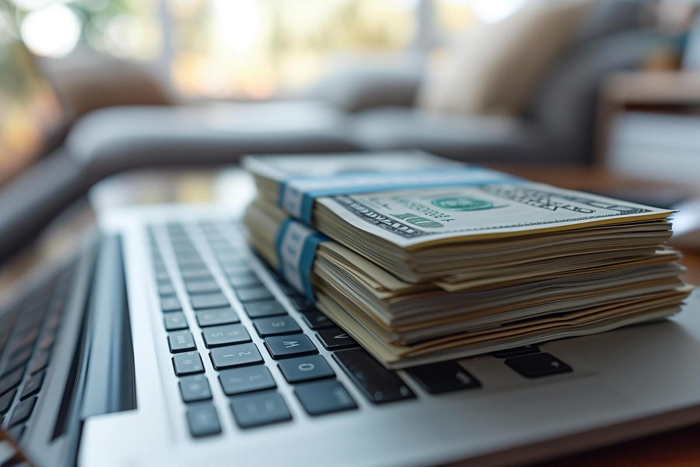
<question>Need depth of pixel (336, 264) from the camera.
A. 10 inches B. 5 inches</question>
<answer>A</answer>
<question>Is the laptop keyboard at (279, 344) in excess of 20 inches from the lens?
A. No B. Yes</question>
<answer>A</answer>
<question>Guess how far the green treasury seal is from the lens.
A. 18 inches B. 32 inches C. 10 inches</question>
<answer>C</answer>
